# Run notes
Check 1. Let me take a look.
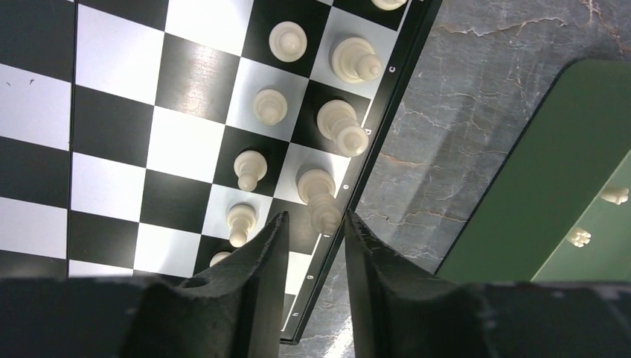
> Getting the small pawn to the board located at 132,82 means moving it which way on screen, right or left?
left
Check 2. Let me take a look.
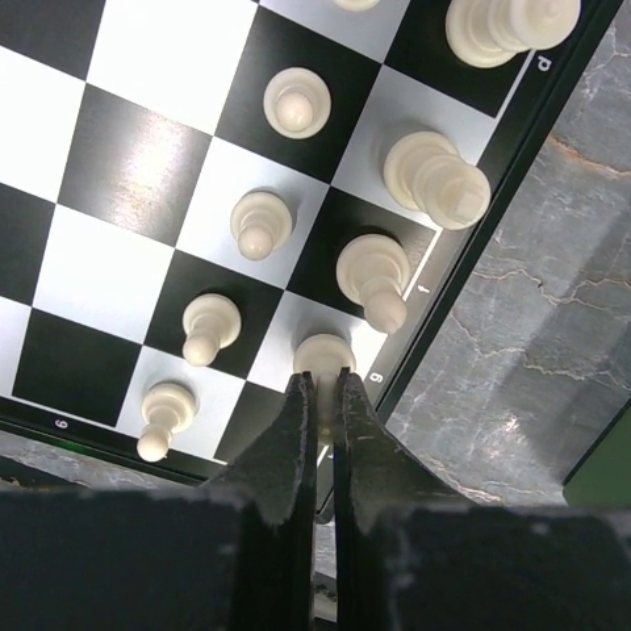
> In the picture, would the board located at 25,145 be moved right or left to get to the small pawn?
right
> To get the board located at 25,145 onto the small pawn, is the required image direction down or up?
down
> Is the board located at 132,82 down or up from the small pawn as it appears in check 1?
up
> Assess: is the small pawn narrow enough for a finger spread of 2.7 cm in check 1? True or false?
true
